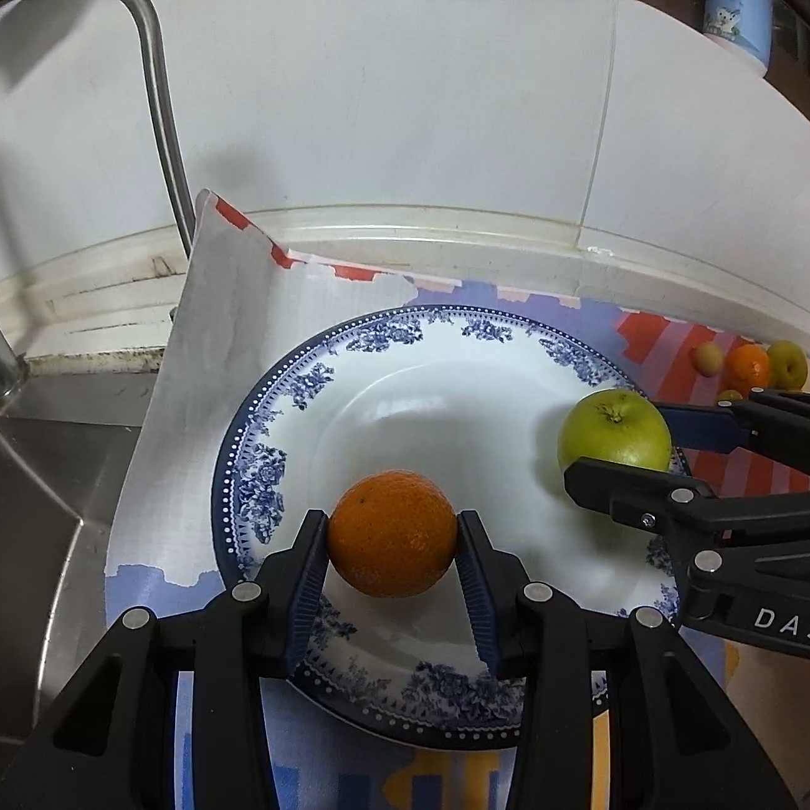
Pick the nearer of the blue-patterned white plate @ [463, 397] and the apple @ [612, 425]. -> For the blue-patterned white plate @ [463, 397] versus the apple @ [612, 425], closer to the camera is the apple.
